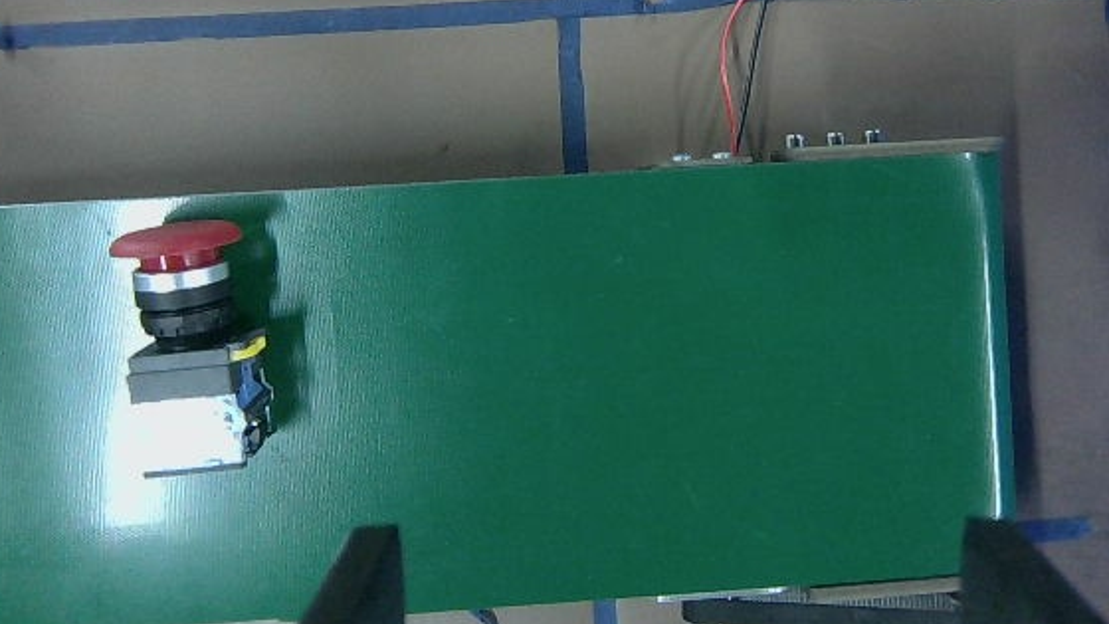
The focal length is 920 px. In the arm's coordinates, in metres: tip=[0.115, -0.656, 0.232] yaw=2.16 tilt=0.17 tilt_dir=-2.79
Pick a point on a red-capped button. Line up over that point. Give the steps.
Red-capped button: pixel (179, 246)
Where the gripper would land: (625, 401)
Offset right in the picture ≈ -0.147 m
Offset up in the picture ≈ 0.057 m
Picture right, in the arm's axes = (cos(yaw), sin(yaw)) = (cos(2.16), sin(2.16)) = (-0.556, 0.831)
Picture up, in the arm's axes = (-sin(yaw), cos(yaw)) = (-0.831, -0.556)
Move = offset right × picture right + offset up × picture up = -0.147 × (-0.556, 0.831) + 0.057 × (-0.831, -0.556) = (0.034, -0.154) m
New position = tip + move = (0.115, -0.656) + (0.034, -0.154) = (0.149, -0.810) m
Length of the move = √(0.034² + (-0.154)²) = 0.158 m
Lined up already (within 0.02 m)? 0.158 ≥ 0.02, so no
